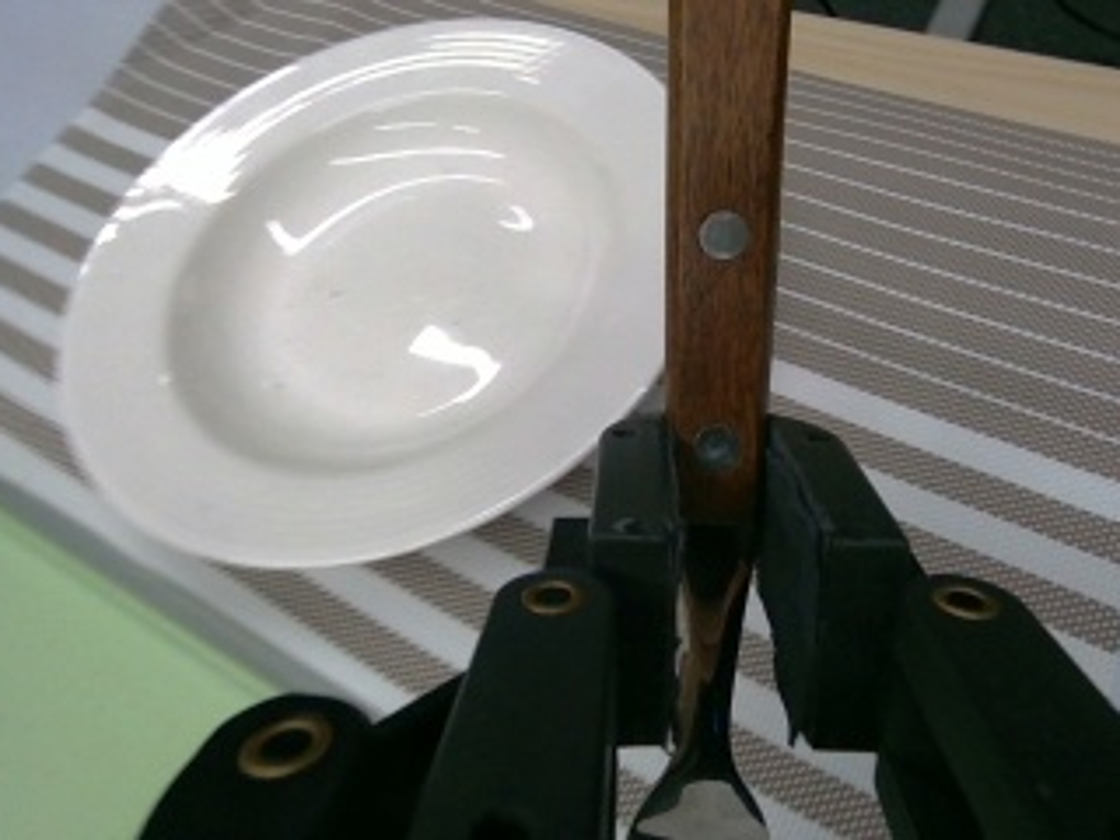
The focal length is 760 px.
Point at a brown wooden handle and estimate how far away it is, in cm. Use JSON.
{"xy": [726, 162], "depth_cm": 8.0}
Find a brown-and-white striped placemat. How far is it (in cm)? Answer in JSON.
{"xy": [1002, 264], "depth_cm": 23.9}
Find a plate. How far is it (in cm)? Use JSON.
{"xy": [365, 323], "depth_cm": 26.1}
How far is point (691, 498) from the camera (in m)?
0.088
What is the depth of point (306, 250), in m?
0.279
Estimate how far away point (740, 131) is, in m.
0.079
